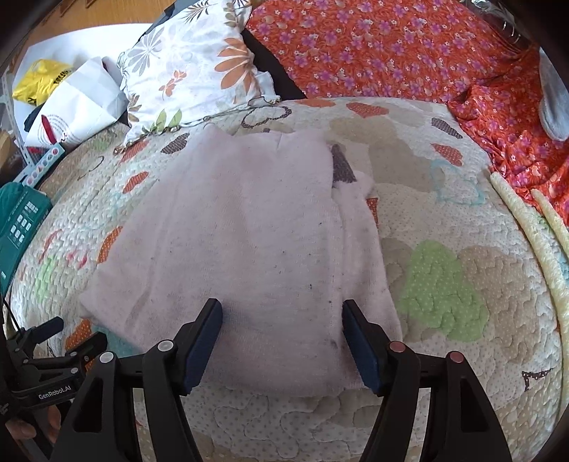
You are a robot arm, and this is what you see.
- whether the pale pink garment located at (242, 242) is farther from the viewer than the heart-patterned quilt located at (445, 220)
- No
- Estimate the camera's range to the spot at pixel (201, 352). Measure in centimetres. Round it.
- ~8 centimetres
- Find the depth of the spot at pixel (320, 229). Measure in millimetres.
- ~122 millimetres
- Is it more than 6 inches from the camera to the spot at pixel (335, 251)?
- No
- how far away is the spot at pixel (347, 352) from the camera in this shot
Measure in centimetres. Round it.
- ~9 centimetres
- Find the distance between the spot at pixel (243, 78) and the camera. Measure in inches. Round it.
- ~15 inches
